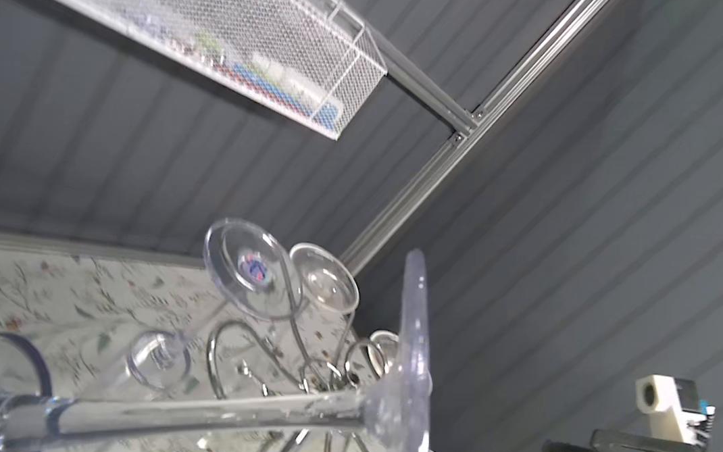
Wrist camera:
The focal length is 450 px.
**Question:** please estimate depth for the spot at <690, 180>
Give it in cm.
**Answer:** about 67.4 cm

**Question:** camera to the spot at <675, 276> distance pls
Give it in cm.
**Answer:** about 66.5 cm

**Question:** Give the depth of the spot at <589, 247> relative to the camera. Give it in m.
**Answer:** about 0.756 m

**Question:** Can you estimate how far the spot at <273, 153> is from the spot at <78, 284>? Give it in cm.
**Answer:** about 31.9 cm

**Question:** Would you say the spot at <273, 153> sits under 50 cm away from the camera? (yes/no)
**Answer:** no

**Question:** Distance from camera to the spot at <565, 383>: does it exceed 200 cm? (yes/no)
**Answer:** no

